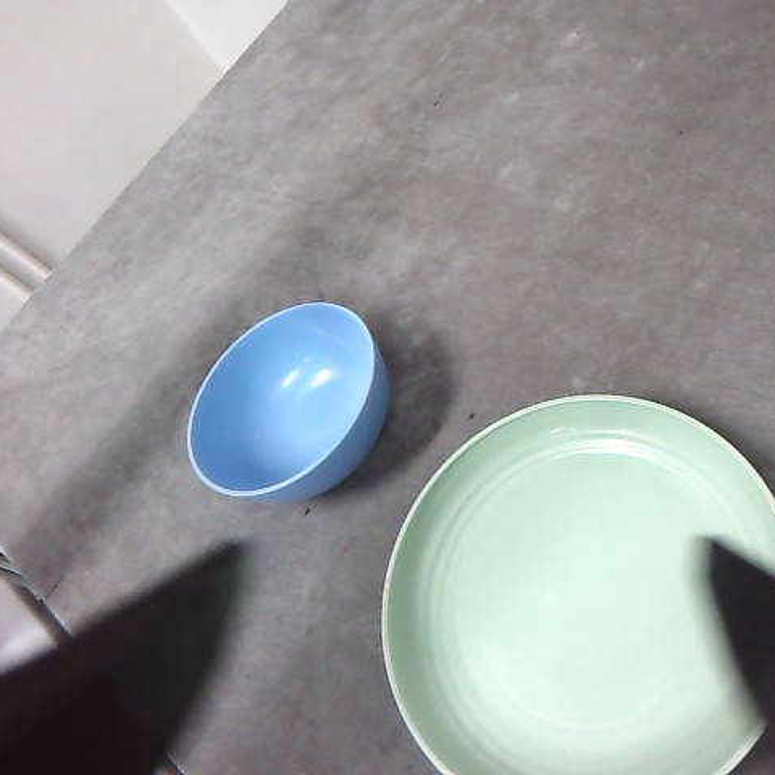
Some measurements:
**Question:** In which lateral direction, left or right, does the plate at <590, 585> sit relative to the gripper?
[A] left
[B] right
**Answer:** [B] right

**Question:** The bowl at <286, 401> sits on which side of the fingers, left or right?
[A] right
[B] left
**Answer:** [B] left

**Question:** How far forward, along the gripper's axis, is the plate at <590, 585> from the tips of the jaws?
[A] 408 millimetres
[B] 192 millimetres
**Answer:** [B] 192 millimetres

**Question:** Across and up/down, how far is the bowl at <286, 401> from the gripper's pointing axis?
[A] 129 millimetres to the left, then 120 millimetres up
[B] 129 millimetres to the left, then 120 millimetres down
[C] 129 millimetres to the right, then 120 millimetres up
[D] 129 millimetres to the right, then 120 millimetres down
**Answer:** [B] 129 millimetres to the left, then 120 millimetres down

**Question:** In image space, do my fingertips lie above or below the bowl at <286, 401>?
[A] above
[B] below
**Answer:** [B] below

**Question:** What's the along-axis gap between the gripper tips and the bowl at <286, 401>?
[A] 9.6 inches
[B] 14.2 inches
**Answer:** [B] 14.2 inches

